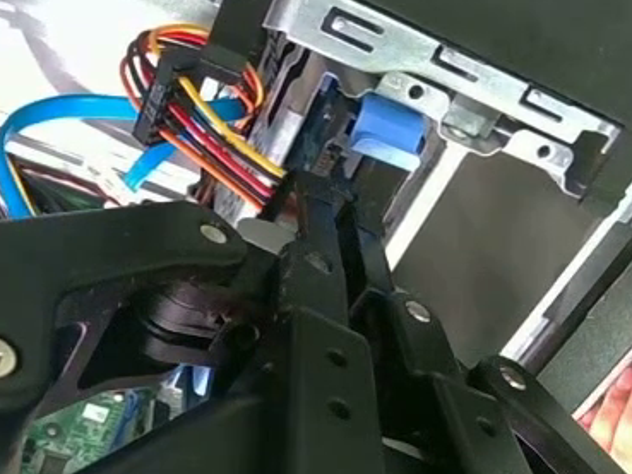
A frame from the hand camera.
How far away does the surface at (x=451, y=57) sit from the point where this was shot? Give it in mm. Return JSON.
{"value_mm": 142}
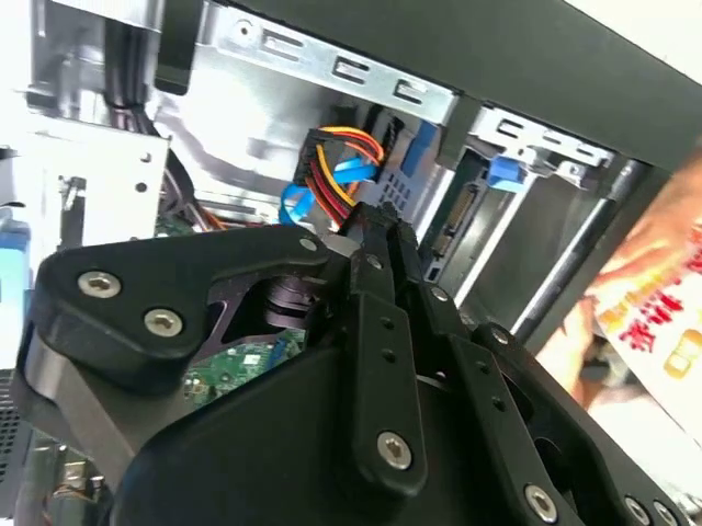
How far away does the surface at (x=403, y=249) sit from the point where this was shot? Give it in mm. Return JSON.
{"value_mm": 142}
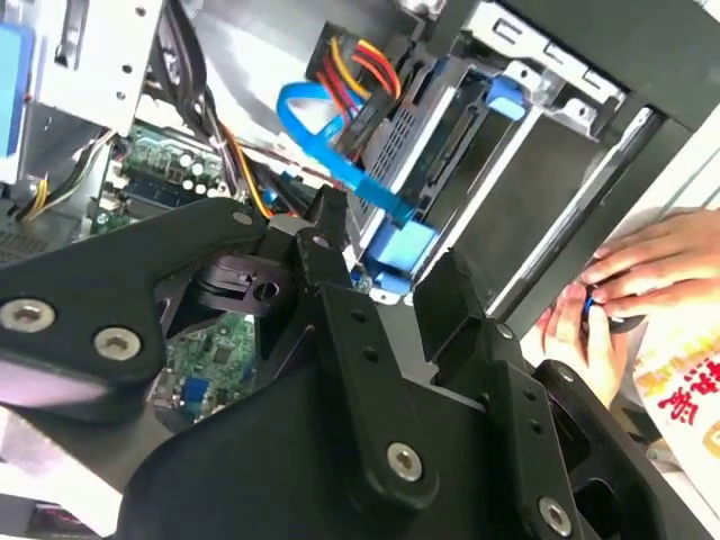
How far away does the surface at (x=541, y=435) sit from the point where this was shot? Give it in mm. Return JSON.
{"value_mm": 81}
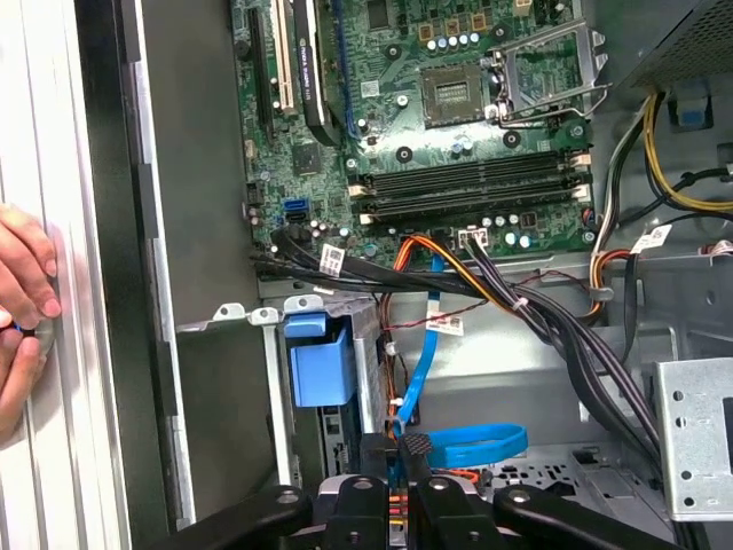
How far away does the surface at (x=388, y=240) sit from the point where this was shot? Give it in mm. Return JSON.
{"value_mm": 327}
